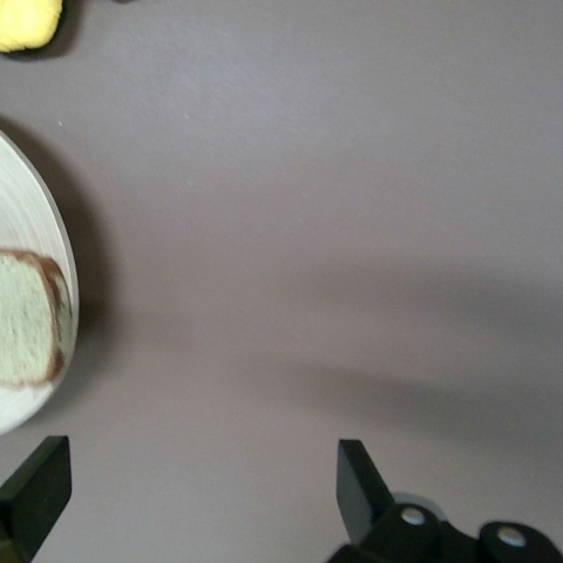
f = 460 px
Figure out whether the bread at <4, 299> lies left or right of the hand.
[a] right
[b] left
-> b
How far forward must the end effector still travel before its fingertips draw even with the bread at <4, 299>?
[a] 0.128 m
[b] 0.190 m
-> b
